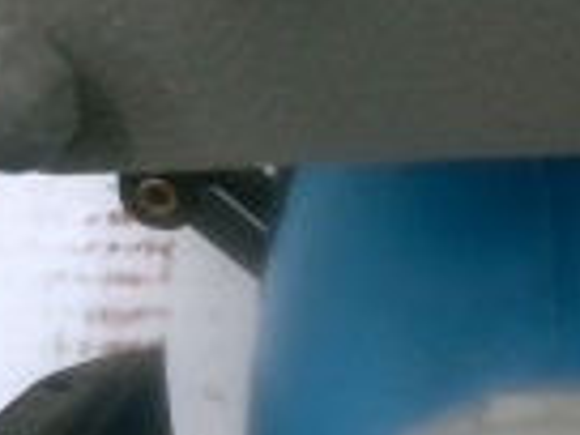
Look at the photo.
Relative to the camera, the spot at (202, 317) sits at a depth of 13 inches.
Out of the spot at (176, 83) and the spot at (130, 377), the one further from the camera is the spot at (130, 377).
In camera coordinates, the spot at (108, 415) has a depth of 4 inches.
The depth of the spot at (14, 202) is 13 inches.
